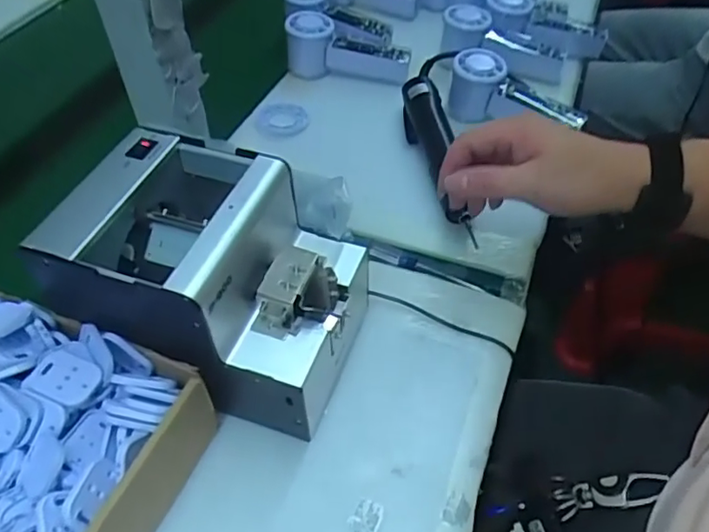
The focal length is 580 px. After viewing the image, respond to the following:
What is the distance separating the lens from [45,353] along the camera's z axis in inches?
15.02

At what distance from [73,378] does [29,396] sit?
2.6cm

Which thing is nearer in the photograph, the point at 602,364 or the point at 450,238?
the point at 450,238

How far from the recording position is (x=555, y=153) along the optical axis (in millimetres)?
414

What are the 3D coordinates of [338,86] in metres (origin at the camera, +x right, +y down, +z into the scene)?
(-0.020, -0.219, 0.711)

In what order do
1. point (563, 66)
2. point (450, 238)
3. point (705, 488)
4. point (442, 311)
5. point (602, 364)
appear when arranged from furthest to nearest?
1. point (602, 364)
2. point (563, 66)
3. point (450, 238)
4. point (442, 311)
5. point (705, 488)

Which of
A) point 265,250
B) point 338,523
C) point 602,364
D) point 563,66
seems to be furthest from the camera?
point 602,364

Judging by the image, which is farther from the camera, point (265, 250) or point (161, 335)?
point (265, 250)

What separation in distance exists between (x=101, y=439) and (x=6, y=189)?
691mm

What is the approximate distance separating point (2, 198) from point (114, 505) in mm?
733

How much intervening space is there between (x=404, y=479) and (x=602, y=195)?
243mm

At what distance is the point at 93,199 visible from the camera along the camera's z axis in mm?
397

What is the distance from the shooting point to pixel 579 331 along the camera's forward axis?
51.84 inches

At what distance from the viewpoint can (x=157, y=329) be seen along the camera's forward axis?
35.7cm

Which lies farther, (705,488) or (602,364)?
(602,364)

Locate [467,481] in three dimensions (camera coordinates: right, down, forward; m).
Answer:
(0.076, 0.143, 0.391)

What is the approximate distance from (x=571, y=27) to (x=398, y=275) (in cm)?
45.7

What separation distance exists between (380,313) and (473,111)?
291 millimetres

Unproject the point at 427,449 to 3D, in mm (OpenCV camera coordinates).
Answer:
(51, 129, 411)

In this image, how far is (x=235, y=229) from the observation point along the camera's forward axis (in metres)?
0.359

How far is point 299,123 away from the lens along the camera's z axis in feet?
2.168

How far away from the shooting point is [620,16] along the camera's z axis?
989mm

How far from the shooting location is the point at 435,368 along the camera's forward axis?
45.5cm
